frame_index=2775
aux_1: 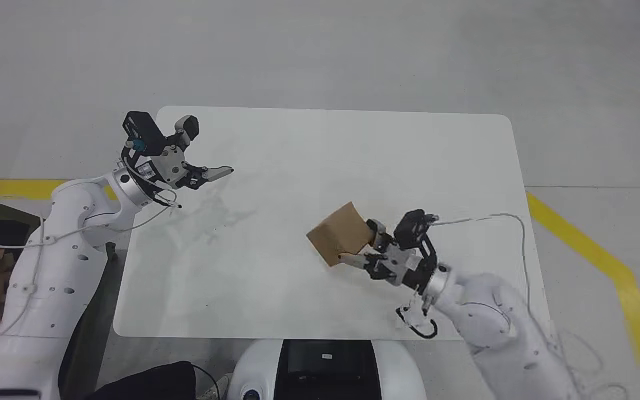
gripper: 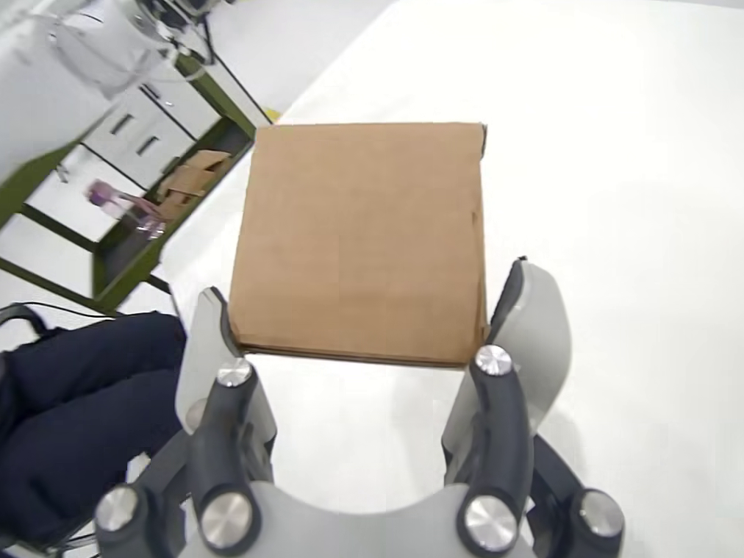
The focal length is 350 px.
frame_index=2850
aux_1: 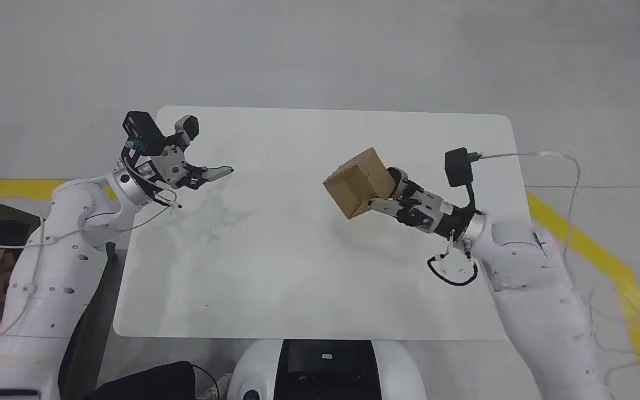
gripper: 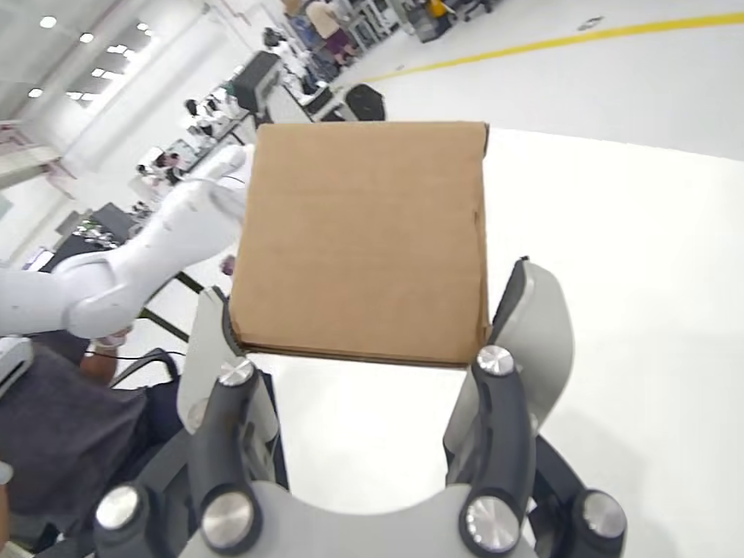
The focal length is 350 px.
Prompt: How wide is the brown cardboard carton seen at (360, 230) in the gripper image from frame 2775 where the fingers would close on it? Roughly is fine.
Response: 81 millimetres.

